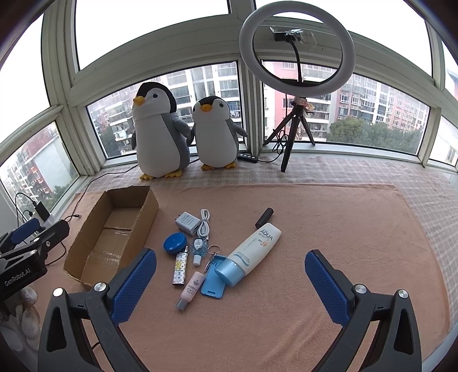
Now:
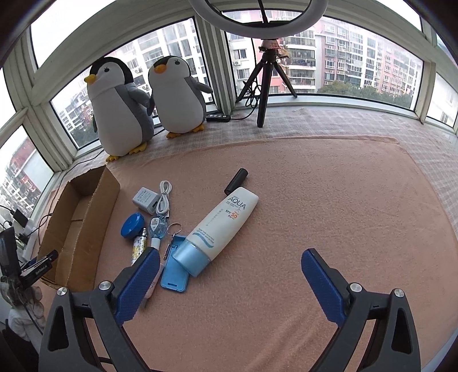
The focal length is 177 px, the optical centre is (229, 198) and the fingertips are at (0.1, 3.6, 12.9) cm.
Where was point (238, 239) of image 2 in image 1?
[264, 261]
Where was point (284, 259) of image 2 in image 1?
[296, 278]
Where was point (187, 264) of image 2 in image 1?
[228, 277]
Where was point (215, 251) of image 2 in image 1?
[249, 269]
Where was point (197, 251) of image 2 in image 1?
[237, 267]
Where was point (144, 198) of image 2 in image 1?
[187, 221]
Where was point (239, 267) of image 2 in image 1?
[264, 282]
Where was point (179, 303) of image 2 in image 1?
[215, 307]
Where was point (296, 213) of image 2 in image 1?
[307, 246]
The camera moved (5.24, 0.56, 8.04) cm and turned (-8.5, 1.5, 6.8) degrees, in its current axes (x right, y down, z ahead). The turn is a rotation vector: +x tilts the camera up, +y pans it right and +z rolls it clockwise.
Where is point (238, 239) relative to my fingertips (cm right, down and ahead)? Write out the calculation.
Same point in image 1: (264, 261)
Lens distortion: too large to triangulate
Estimated depth ≈ 23.3 cm
Right of the camera = (x − centre x) × depth / focal length = (238 − 229) × 23.3 / 177 = 1.2 cm
Down from the camera = (y − centre y) × depth / focal length = (239 − 198) × 23.3 / 177 = 5.4 cm
Offset = (right, down, depth) − fingertips = (1.2, 5.4, 23.3) − (0.1, 3.6, 12.9) = (1.1, 1.8, 10.4) cm
Between the fingers? no
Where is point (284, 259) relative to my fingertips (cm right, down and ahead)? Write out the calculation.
Same point in image 1: (296, 278)
Lens distortion: too large to triangulate
Estimated depth ≈ 20.6 cm
Right of the camera ≈ 6.8 cm
Down from the camera ≈ 7.6 cm
Offset = (right, down, depth) − fingertips = (6.8, 7.6, 20.6) − (0.1, 3.6, 12.9) = (6.7, 4.0, 7.7) cm
Between the fingers? no
